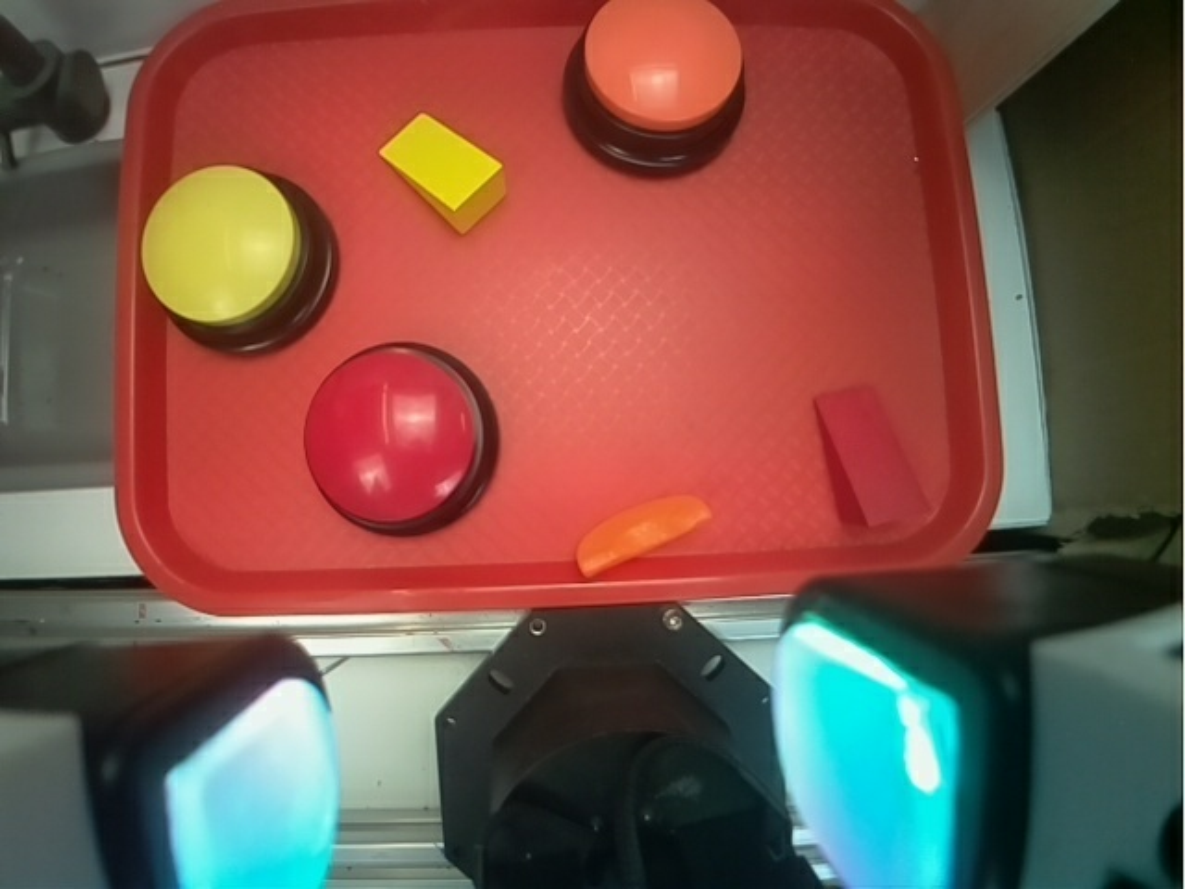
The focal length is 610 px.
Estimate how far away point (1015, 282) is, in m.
0.309
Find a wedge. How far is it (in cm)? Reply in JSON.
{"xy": [447, 171], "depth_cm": 28.5}
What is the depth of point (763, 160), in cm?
30.4
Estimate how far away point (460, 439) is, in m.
0.262
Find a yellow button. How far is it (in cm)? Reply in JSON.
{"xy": [224, 247], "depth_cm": 26.5}
